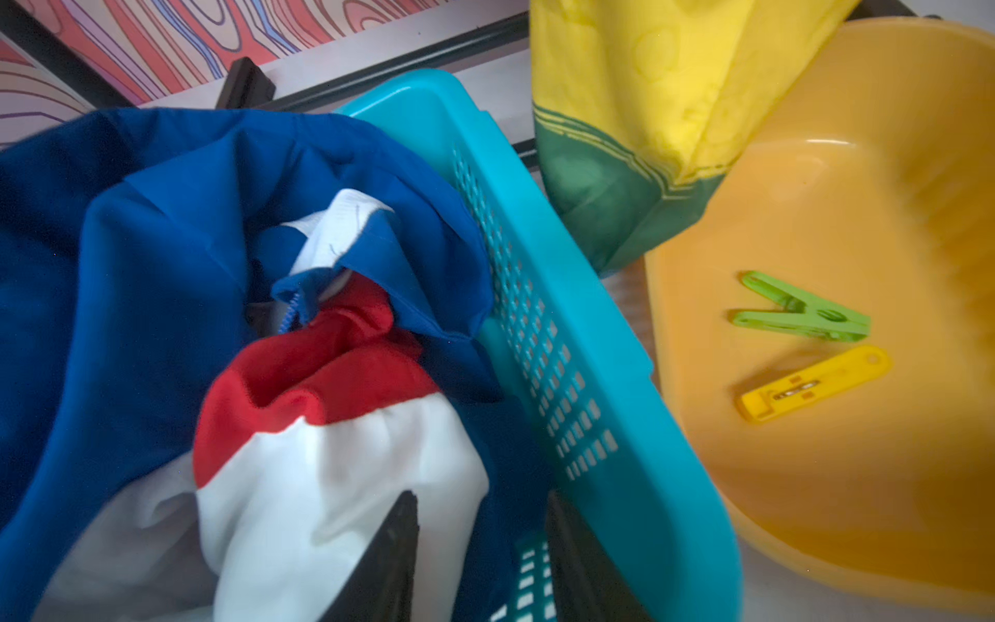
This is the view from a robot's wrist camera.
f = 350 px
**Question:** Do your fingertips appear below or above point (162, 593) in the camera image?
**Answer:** above

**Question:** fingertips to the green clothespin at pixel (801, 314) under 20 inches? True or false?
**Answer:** true

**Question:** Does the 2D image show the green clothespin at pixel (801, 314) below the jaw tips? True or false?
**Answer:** false

